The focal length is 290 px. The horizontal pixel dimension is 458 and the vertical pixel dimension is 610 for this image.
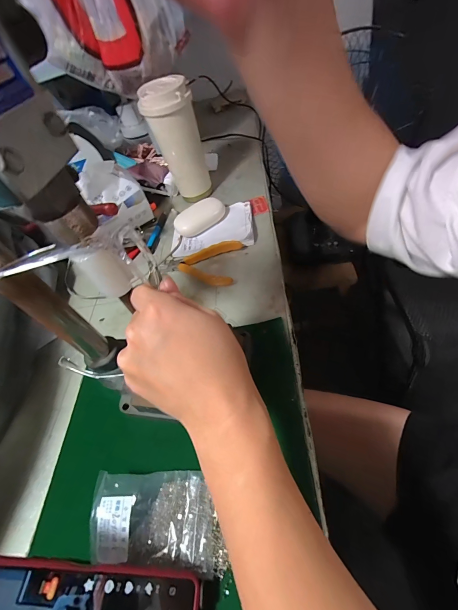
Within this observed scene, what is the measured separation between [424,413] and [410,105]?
50.04 inches

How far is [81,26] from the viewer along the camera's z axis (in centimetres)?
43.1

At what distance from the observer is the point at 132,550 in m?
0.24

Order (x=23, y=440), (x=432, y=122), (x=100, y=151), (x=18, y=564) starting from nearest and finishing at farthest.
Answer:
1. (x=18, y=564)
2. (x=23, y=440)
3. (x=100, y=151)
4. (x=432, y=122)

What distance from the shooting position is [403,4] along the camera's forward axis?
0.78 meters

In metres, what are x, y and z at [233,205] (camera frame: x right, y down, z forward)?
(0.009, -0.183, 0.530)

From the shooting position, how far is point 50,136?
0.481ft

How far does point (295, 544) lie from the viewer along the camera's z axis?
0.15m

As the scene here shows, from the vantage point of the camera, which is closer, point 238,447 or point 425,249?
point 238,447

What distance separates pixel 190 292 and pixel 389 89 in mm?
1316

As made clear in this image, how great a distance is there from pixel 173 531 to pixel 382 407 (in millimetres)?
372

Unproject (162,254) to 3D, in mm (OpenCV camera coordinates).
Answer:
(-117, -89, 508)

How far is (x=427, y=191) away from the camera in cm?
22.8

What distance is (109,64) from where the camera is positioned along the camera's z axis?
0.48 m

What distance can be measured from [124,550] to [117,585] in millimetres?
43

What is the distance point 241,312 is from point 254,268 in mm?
84

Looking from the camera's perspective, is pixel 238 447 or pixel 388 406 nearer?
pixel 238 447

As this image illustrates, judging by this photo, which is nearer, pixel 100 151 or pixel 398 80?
pixel 100 151

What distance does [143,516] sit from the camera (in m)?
0.25

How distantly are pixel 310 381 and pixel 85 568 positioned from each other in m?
0.89

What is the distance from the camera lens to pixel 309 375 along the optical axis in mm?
1002

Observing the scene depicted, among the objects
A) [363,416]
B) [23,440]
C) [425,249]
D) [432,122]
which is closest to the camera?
[425,249]

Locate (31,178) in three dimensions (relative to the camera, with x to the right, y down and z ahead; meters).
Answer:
(-0.093, -0.060, 0.136)
